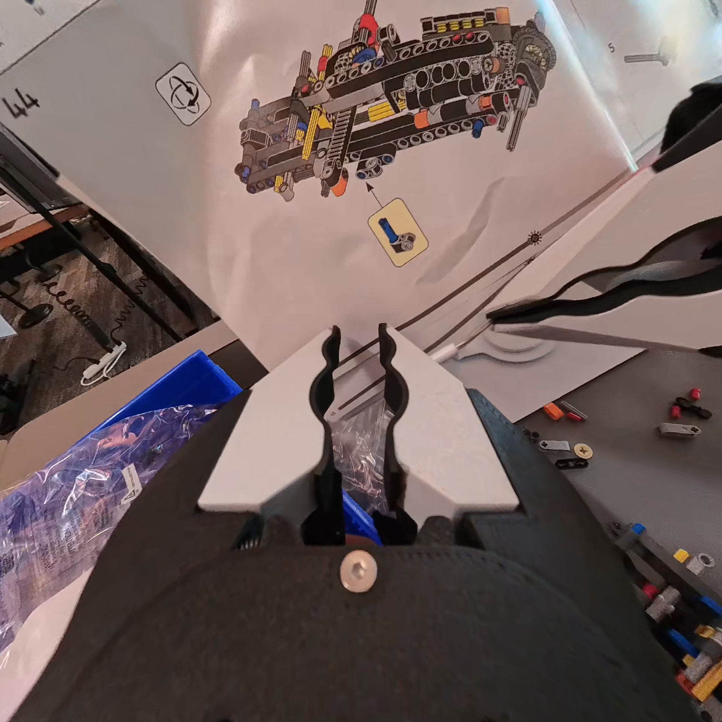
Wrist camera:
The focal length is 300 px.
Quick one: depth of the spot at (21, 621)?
About 16.9 centimeters.

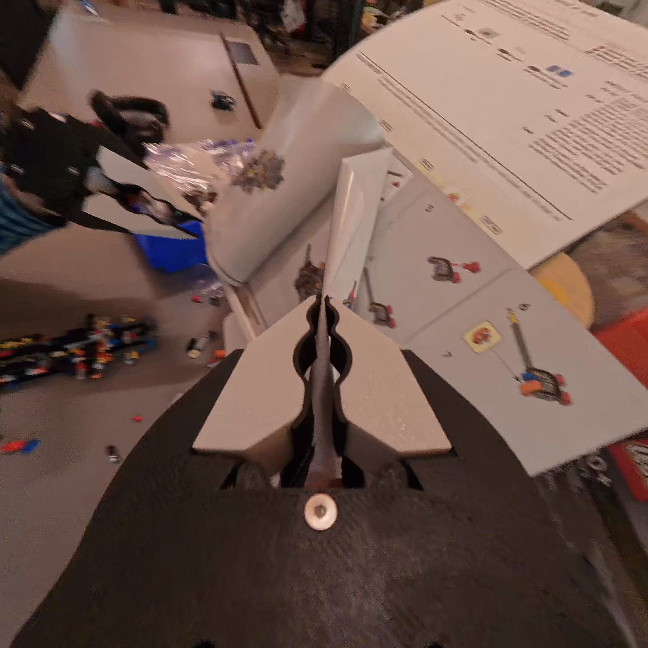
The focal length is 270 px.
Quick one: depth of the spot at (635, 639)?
About 19.0 centimeters.

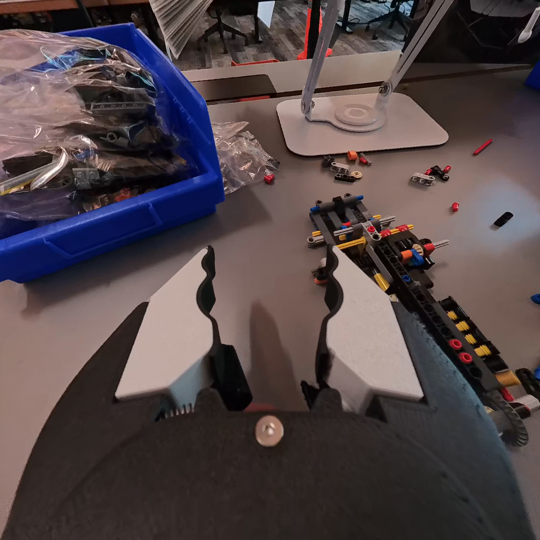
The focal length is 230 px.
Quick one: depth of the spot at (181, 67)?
About 269.6 centimeters.

